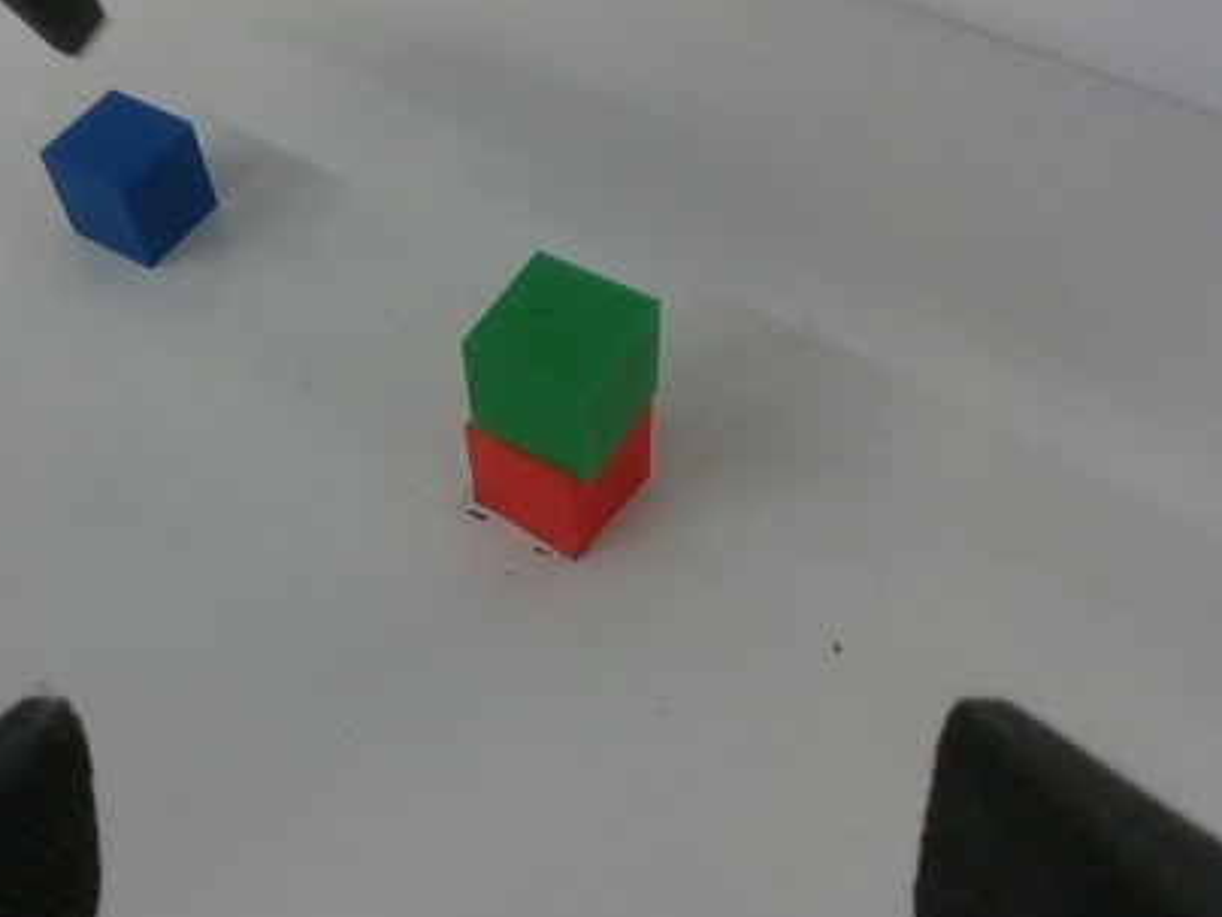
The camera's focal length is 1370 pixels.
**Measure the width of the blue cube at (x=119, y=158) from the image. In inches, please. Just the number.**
2.7

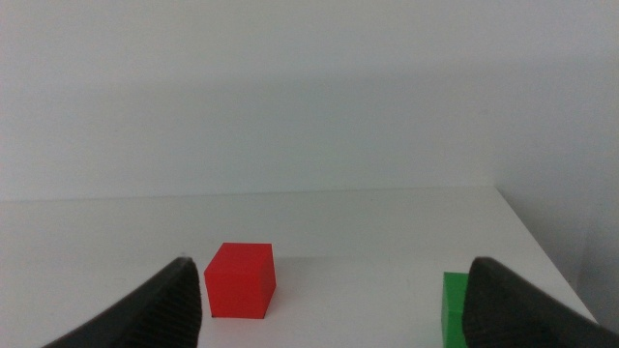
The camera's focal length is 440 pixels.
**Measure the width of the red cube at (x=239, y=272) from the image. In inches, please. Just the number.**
2.7

